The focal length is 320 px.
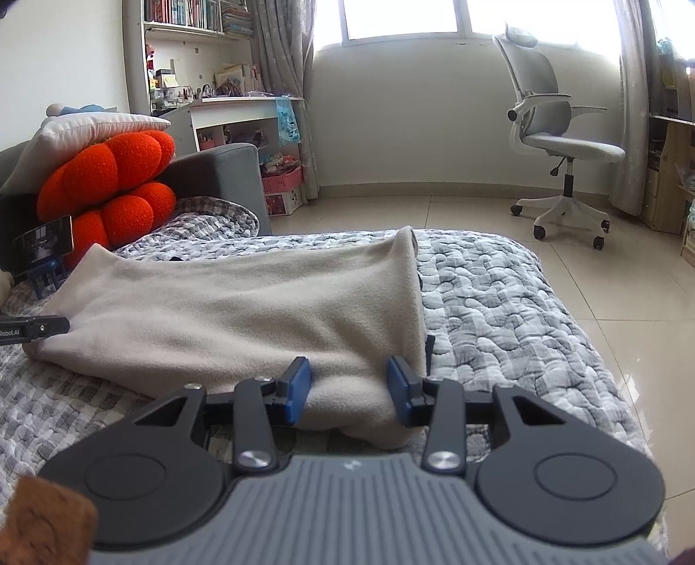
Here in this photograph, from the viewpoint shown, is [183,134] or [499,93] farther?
[499,93]

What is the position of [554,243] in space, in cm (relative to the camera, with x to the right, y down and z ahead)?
(92.3, -20.0, 123.2)

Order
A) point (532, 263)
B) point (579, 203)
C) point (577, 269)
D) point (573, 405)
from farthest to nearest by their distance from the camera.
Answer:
1. point (579, 203)
2. point (577, 269)
3. point (532, 263)
4. point (573, 405)

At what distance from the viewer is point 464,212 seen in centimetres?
167.4

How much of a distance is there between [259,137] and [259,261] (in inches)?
74.23

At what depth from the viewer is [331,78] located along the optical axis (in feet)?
5.900

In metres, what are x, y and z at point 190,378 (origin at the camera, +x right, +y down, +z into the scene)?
(-0.081, 0.046, 0.147)

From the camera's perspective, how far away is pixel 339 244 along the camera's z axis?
36.3 cm

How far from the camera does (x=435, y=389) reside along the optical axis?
0.303ft

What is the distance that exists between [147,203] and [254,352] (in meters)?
0.584

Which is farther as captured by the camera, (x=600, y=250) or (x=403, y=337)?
(x=600, y=250)

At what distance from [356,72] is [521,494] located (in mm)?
2214

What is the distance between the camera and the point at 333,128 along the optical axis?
196.2cm

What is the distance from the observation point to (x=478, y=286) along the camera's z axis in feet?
0.822

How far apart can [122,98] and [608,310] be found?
2.081 metres

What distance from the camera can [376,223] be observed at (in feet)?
5.430

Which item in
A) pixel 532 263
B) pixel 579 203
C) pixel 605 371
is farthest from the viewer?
pixel 579 203

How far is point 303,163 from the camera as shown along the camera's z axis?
78.35 inches

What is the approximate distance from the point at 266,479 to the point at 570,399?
6.41 inches

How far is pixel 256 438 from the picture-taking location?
0.063 meters

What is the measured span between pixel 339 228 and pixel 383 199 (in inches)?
21.16

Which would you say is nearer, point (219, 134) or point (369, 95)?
point (219, 134)

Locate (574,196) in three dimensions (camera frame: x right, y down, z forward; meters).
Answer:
(1.488, -0.606, 1.691)
